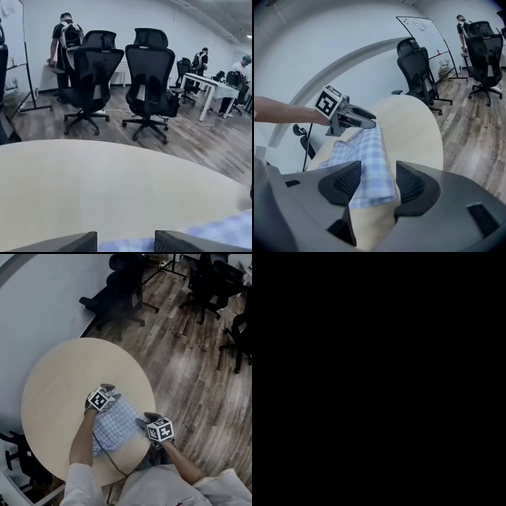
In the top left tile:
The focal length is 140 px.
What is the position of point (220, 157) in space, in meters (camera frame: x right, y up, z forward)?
(1.239, -0.353, 1.558)

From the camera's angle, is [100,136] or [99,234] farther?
[100,136]

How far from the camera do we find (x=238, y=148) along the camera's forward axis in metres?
1.88

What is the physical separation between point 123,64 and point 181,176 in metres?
3.78

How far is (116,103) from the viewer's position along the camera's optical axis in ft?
8.89

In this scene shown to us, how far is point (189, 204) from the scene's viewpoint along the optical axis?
149 mm

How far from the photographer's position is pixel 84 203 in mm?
137

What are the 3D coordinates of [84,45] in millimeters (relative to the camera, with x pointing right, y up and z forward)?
(-345, 718, 1162)

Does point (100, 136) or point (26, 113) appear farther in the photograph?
point (26, 113)

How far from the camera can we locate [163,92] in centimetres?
139.2

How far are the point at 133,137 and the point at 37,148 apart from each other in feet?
4.72

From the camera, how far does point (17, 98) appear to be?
6.895 ft

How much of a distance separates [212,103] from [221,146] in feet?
6.71

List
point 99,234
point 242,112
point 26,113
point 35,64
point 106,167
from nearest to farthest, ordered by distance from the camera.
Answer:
point 99,234 < point 106,167 < point 26,113 < point 35,64 < point 242,112

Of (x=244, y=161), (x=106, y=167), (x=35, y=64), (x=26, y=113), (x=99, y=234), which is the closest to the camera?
(x=99, y=234)

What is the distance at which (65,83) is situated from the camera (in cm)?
152.7

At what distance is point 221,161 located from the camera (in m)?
1.49

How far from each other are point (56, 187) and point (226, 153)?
2152mm

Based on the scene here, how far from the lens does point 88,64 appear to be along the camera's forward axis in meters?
1.25

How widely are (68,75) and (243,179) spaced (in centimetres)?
232.1

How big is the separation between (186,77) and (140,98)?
5.833 ft

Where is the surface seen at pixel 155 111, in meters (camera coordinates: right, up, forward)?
(0.317, 0.161, 1.487)

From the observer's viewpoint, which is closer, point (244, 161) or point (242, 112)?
point (244, 161)
